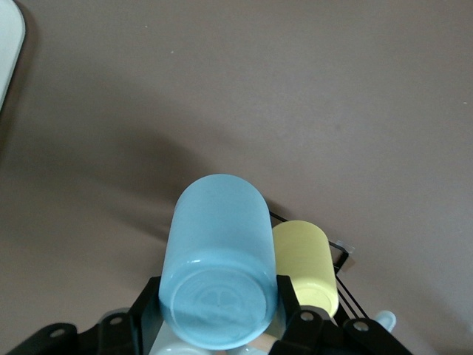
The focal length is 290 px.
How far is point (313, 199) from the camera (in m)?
0.40
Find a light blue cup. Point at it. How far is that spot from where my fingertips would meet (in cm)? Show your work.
Where the fingertips would meet: at (220, 289), depth ≈ 16.4 cm
Light blue cup: at (219, 286), depth ≈ 13.0 cm
Ahead = object depth − fingertip depth = 13.0 − 16.4 = -3.4 cm
Right of the fingertips ≈ 0.1 cm
Down from the fingertips ≈ -1.4 cm
Distance = √(ahead² + right² + down²) = √((-3.4)² + 0.1² + (-1.4)²) = 3.7 cm
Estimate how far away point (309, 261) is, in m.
0.27
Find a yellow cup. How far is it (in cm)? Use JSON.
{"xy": [301, 243], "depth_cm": 28.7}
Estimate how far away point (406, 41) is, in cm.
35.3
